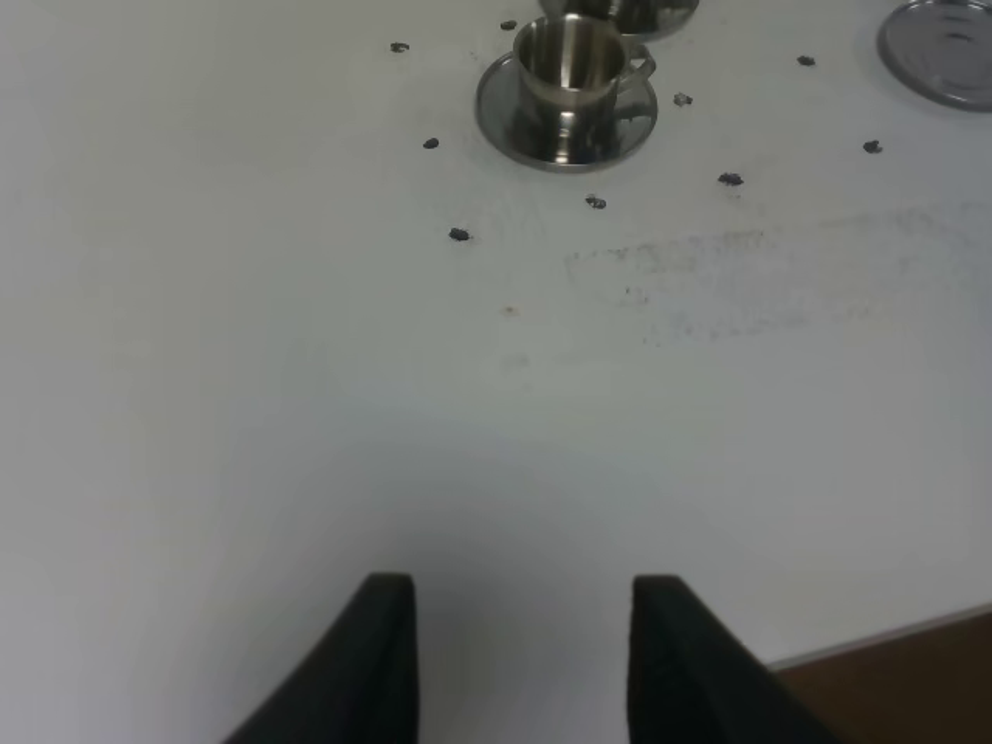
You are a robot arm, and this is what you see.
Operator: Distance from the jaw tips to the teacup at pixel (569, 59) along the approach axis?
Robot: Around 396 mm.
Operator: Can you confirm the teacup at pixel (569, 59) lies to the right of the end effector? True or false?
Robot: True.
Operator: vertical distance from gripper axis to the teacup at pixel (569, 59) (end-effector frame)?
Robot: Up 37 mm.
